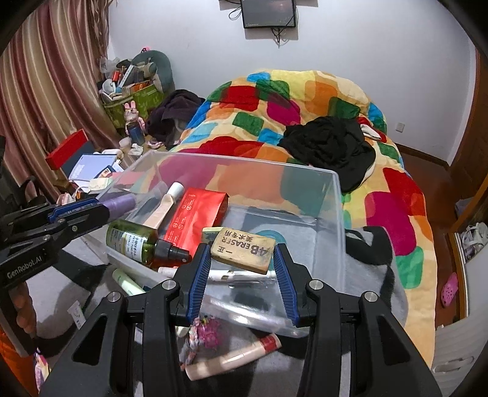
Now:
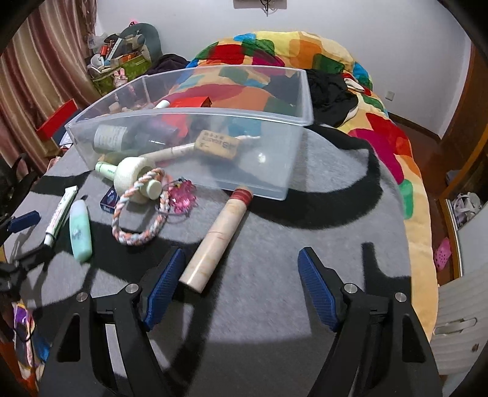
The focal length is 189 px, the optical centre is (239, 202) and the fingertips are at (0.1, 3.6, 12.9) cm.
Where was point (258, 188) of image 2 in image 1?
[284, 327]
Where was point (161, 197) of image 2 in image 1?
[190, 333]
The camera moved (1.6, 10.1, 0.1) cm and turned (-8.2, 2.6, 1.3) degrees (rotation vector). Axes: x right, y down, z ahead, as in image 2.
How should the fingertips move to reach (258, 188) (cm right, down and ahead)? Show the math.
Match in image 1: (284, 327)
Lens distortion: too large to triangulate
Depth ~ 14.5 cm
Right of the camera = (x - centre x) * depth / focal length = (258 - 239) * 14.5 / 189 = 1.5 cm
Down from the camera = (y - centre y) * depth / focal length = (188 - 202) * 14.5 / 189 = -1.1 cm
Offset = (right, down, depth) - fingertips = (1.5, -1.1, 14.5) - (0.1, 3.6, 12.9) = (1.4, -4.7, 1.6) cm
Between the fingers? no
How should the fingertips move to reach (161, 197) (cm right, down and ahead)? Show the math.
Match in image 1: (190, 333)
Lens distortion: too large to triangulate
Depth ~ 14.6 cm
Right of the camera ~ -6.4 cm
Down from the camera ~ -0.5 cm
Offset = (right, down, depth) - fingertips = (-6.4, -0.5, 14.6) - (0.1, 3.6, 12.9) = (-6.5, -4.1, 1.7) cm
Between the fingers? no
